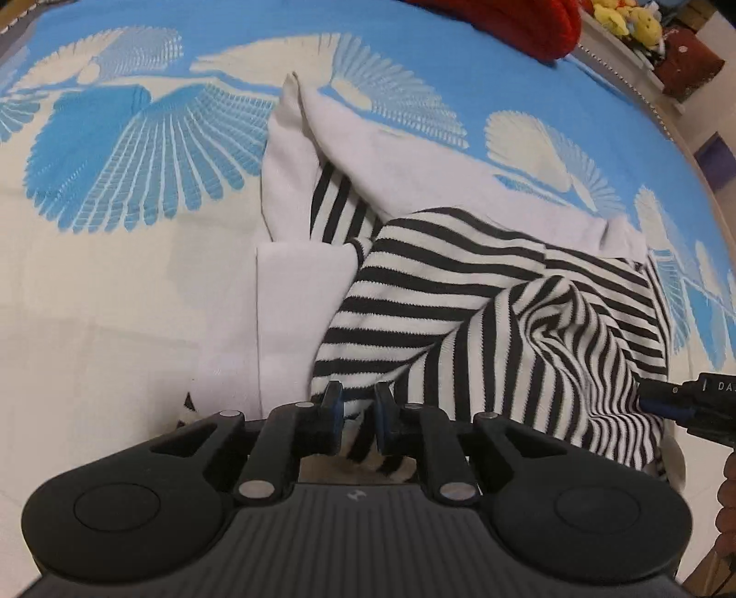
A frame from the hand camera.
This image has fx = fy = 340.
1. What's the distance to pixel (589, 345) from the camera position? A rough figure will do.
That's 0.22 meters.
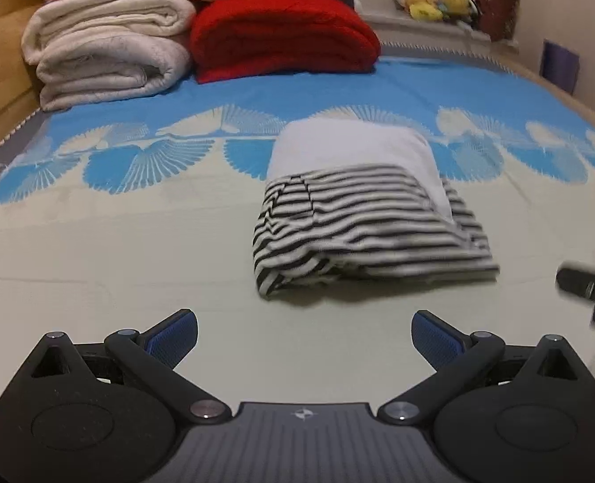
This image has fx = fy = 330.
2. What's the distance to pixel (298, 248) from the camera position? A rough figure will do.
That's 0.31 meters.
